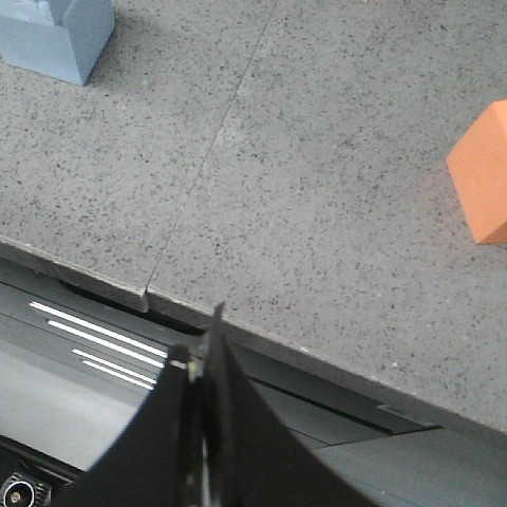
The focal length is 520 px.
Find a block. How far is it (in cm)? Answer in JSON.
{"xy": [488, 161], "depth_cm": 29.8}
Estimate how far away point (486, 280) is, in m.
0.311
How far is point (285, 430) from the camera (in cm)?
7.9
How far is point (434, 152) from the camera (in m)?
0.346
